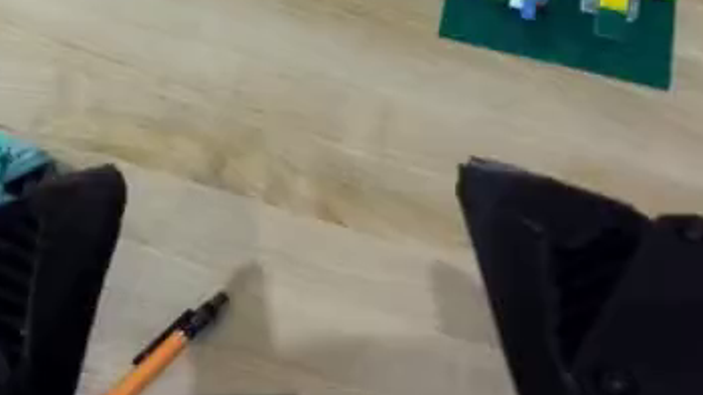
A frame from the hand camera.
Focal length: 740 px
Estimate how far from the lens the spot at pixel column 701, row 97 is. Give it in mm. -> About 519 millimeters.
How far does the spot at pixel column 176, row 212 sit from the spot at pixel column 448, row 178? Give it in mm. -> Looks like 173 millimeters.
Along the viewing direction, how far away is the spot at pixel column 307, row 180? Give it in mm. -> Depth: 466 millimeters.
